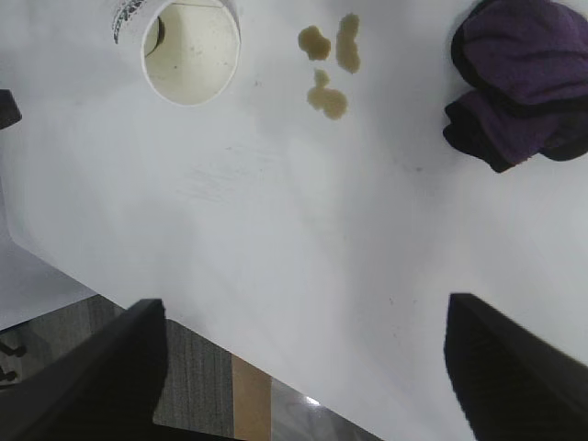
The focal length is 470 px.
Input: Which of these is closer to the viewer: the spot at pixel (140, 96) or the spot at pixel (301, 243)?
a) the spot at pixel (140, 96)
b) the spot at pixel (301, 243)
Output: b) the spot at pixel (301, 243)
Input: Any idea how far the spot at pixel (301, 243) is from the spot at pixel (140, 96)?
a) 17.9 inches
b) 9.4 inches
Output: b) 9.4 inches
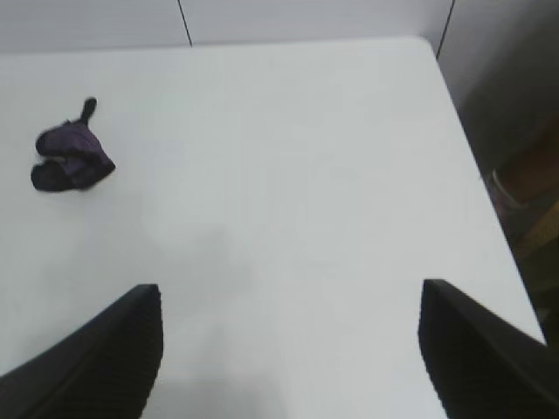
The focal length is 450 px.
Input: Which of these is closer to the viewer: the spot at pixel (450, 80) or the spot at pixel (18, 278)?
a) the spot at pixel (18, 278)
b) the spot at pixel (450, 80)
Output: a) the spot at pixel (18, 278)
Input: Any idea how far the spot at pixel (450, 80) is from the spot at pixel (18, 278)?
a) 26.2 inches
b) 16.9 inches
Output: a) 26.2 inches
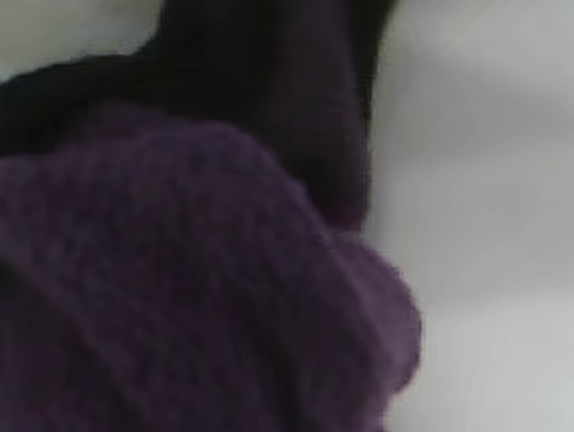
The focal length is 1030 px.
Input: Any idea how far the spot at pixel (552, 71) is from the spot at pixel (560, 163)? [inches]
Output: 0.5 inches.
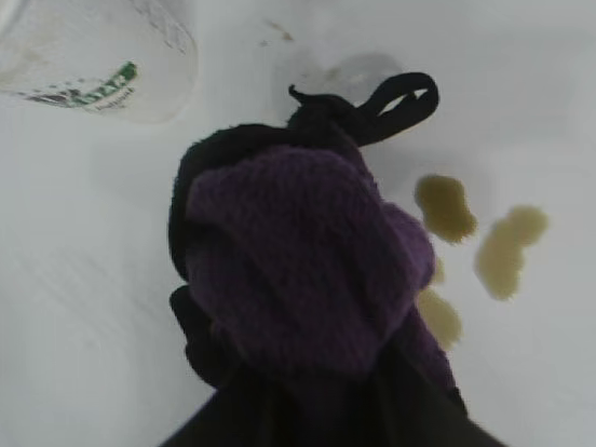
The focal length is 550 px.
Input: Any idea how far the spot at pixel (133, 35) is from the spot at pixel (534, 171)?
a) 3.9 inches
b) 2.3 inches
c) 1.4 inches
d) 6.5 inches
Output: d) 6.5 inches
